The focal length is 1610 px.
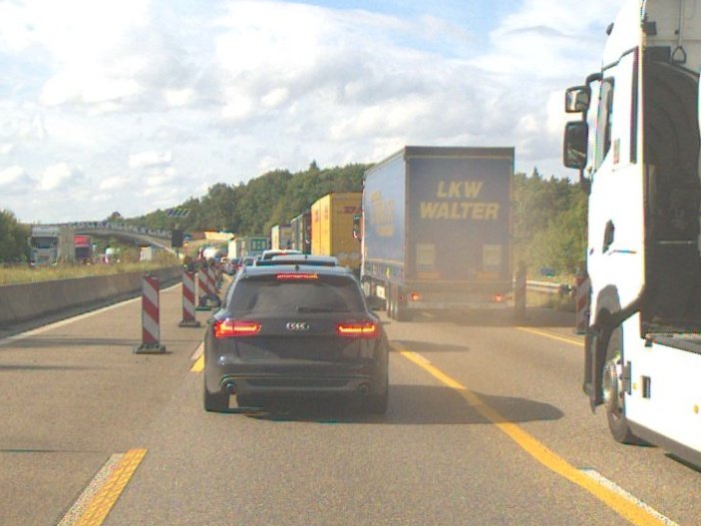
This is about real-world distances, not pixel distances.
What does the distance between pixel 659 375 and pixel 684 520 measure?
300cm

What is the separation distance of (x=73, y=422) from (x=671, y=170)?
581cm

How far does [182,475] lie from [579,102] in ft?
17.7

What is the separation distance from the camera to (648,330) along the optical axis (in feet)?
42.3

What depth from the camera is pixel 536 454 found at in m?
12.9

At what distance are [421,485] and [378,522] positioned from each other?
1.61 meters

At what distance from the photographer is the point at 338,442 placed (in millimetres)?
13511

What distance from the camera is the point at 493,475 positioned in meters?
11.7

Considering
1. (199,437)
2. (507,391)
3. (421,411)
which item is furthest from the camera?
(507,391)

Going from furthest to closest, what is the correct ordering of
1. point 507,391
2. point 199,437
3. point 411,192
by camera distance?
point 411,192 > point 507,391 > point 199,437

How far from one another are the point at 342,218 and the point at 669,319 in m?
52.0

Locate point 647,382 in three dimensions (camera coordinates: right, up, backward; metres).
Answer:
(2.35, -0.90, -12.87)

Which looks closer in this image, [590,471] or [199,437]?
[590,471]

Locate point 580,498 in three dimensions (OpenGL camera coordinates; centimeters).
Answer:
(149, -146, -1055)

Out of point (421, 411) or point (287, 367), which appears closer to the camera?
point (287, 367)

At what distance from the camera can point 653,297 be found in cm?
1349

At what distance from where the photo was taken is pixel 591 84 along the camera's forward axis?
1444 cm

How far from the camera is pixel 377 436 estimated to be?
554 inches

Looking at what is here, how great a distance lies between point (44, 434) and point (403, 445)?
10.2 feet

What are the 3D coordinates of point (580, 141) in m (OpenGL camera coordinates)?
(2.07, 1.04, -14.56)

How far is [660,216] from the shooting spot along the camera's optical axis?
1258cm

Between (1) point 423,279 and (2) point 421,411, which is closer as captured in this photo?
(2) point 421,411

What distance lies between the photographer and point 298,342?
601 inches
